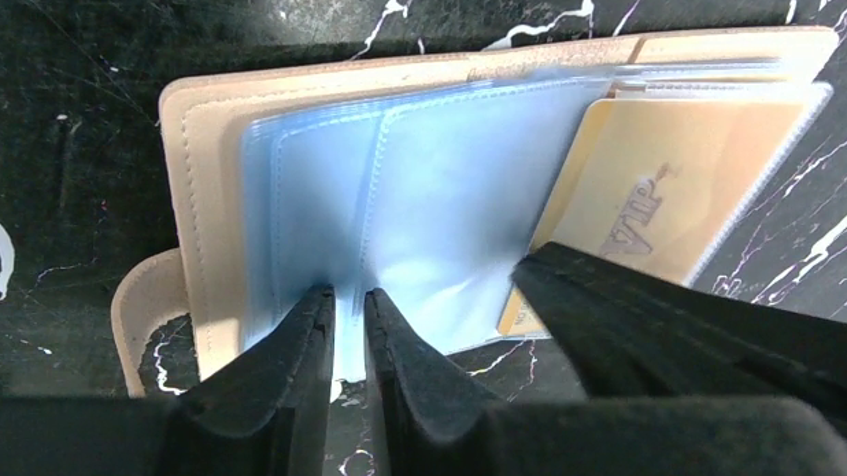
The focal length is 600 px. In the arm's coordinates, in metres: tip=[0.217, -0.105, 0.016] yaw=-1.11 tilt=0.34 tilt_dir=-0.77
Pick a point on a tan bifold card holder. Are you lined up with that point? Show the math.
Tan bifold card holder: pixel (188, 280)
Going straight down, the gripper lands at: (344, 297)
Offset right in the image: about -0.036 m
Offset up in the image: about 0.018 m
Image right, in the arm's axes = (cos(yaw), sin(yaw)) = (cos(-1.11), sin(-1.11)) = (0.445, -0.896)
Image up, in the arm's axes = (-sin(yaw), cos(yaw)) = (0.896, 0.445)
Move = offset right * image right + offset up * image up = -0.036 * (0.445, -0.896) + 0.018 * (0.896, 0.445) = (0.000, 0.040) m
Target = tip + move = (0.217, -0.105) + (0.000, 0.040) = (0.217, -0.065) m
Length of the move = sqrt(0.000^2 + 0.040^2) = 0.040 m
Lined up (within 0.02 m)? 0.040 >= 0.02, so no
